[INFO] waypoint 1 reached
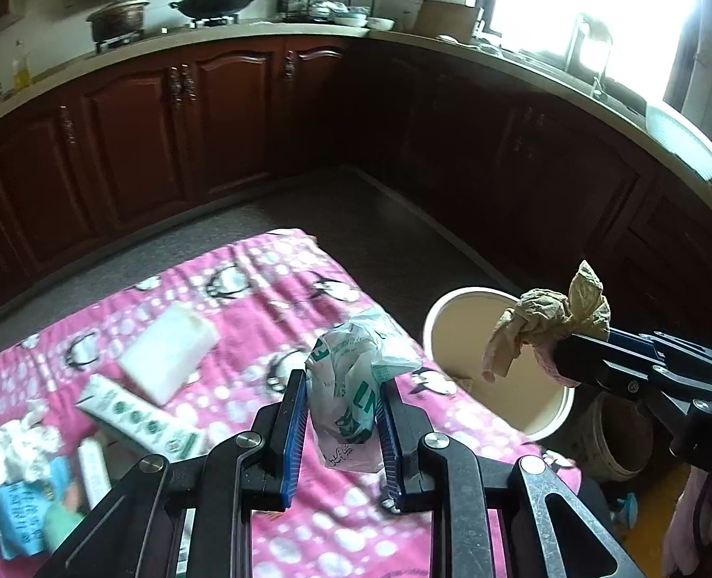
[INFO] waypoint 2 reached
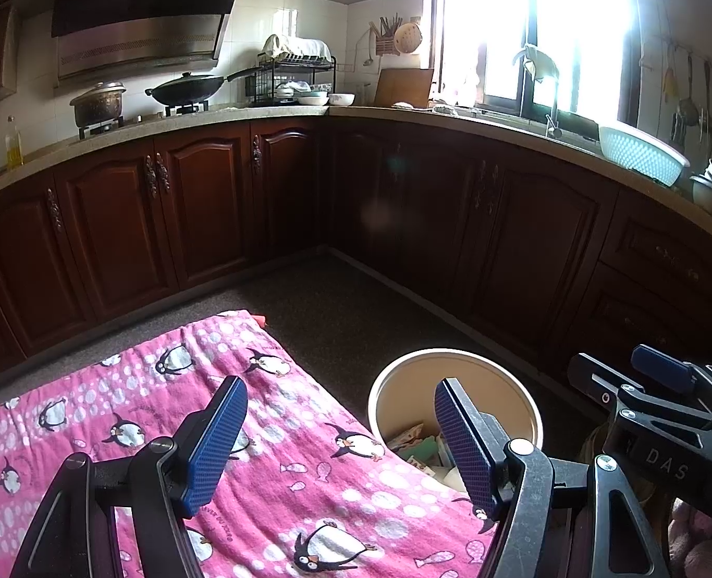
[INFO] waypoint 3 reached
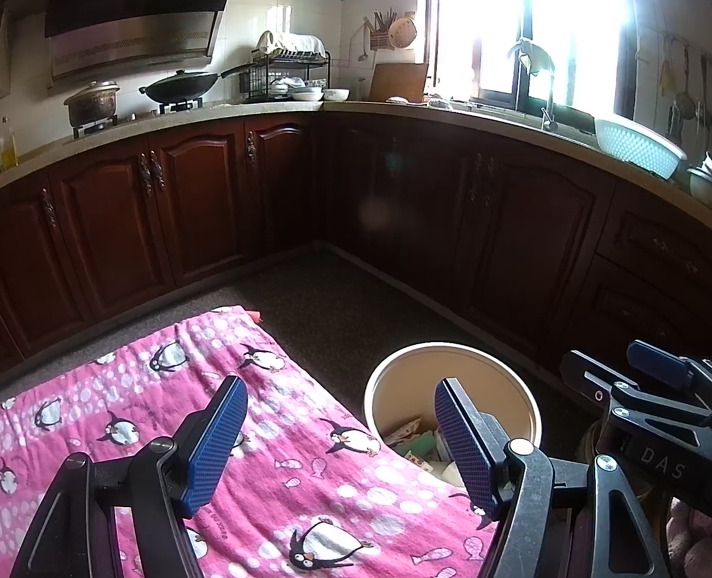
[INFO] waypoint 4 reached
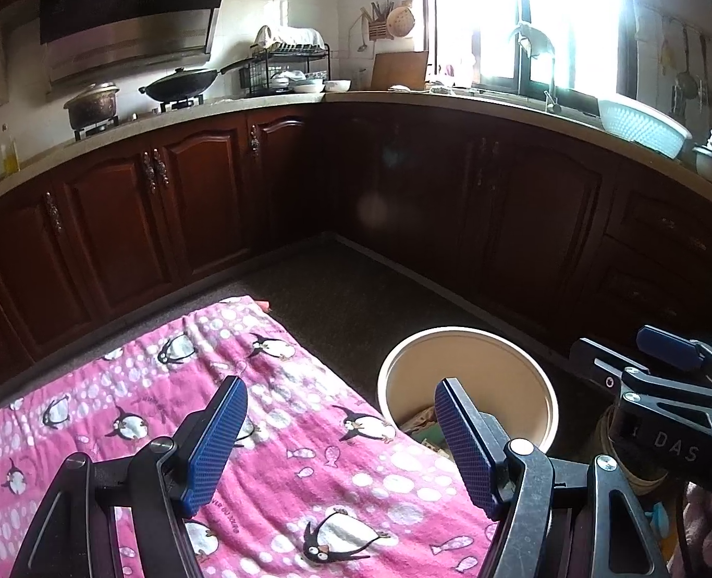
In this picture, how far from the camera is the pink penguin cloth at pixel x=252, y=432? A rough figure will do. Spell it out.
twenty-six centimetres
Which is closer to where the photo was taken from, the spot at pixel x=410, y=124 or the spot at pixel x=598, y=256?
the spot at pixel x=598, y=256
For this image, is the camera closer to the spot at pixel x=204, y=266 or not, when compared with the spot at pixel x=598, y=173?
no
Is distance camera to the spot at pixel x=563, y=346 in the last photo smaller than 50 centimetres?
no
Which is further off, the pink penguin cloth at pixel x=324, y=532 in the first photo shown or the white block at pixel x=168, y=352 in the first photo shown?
the white block
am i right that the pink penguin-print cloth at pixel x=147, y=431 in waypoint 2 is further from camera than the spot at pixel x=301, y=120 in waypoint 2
no
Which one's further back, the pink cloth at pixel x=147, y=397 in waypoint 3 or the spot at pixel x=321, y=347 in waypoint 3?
the spot at pixel x=321, y=347 in waypoint 3
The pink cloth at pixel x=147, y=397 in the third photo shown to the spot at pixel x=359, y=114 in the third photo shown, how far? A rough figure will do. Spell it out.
one hundred twenty-nine centimetres
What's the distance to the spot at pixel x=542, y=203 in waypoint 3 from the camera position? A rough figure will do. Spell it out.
eighty-three centimetres
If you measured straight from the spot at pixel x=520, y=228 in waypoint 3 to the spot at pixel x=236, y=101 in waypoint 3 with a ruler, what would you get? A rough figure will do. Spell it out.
one hundred fifty-nine centimetres
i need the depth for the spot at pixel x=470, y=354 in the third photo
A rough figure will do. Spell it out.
fifty-one centimetres
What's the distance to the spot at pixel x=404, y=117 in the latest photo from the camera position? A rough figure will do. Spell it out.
one hundred nine centimetres
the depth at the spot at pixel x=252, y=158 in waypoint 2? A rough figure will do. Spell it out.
one hundred twenty-three centimetres
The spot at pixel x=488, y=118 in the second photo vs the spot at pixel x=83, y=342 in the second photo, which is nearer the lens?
the spot at pixel x=83, y=342 in the second photo
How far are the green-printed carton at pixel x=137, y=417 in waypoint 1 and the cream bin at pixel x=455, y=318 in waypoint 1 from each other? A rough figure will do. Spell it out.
forty-nine centimetres
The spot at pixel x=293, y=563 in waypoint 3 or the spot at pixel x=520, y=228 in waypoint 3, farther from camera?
the spot at pixel x=520, y=228 in waypoint 3
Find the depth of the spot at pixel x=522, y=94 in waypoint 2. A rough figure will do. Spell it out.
one hundred twenty-two centimetres
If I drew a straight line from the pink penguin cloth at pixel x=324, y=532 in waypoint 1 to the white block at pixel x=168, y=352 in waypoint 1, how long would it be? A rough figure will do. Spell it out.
twenty centimetres
